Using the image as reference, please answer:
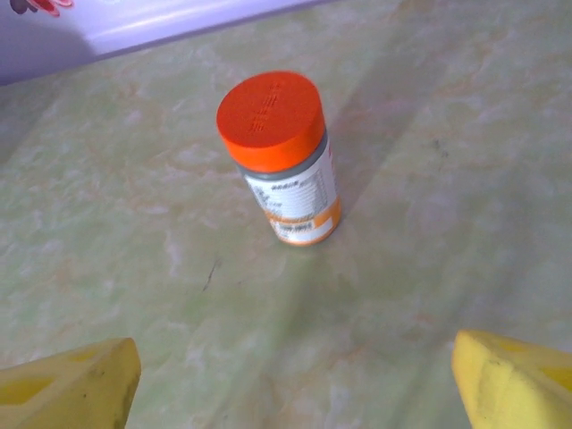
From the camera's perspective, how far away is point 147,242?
27.7 cm

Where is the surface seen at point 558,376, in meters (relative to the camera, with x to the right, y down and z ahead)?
(0.055, 0.033, 0.070)

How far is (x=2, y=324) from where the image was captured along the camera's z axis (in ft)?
0.883

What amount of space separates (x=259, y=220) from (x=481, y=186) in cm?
15.8

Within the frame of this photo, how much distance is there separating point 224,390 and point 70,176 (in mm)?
259

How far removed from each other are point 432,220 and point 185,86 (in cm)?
28.0

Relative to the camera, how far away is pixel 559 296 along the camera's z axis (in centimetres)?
19.5

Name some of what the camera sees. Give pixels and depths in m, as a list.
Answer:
- orange cap [281,161]: 0.162 m

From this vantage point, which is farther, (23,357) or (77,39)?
(77,39)

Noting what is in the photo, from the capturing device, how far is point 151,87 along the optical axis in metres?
0.376

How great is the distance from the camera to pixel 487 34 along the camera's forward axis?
0.306 m

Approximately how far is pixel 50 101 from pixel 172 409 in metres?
0.385

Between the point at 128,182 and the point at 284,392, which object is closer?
the point at 284,392

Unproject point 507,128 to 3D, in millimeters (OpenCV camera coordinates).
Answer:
(162, -64, 256)

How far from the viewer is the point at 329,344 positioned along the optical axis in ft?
0.689

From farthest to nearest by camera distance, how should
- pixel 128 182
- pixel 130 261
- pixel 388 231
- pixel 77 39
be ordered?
pixel 77 39
pixel 128 182
pixel 130 261
pixel 388 231

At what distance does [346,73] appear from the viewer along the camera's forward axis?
0.321 meters

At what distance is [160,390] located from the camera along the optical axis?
21.9 centimetres
